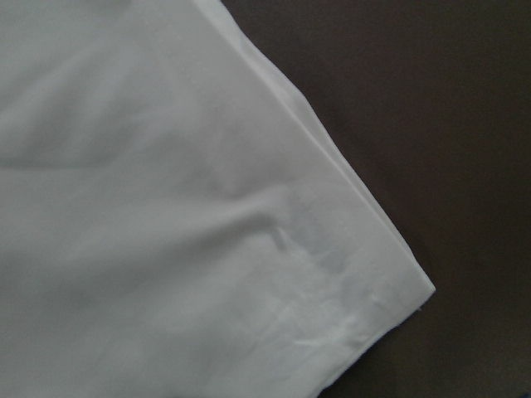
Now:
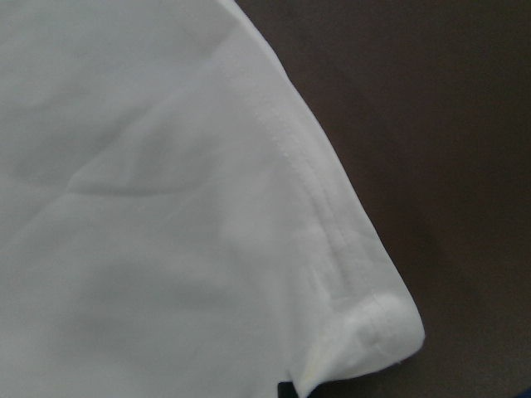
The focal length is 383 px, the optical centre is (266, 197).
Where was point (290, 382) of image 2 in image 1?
out of view
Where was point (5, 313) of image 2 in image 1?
out of view
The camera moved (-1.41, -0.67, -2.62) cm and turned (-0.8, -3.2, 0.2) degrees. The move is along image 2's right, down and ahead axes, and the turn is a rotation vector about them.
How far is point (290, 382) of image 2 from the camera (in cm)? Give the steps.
Match in image 1: out of view, so can't triangulate
Depth ~ 17.2 cm
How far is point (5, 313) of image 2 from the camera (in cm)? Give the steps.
Match in image 1: out of view, so can't triangulate
Depth ~ 18.3 cm
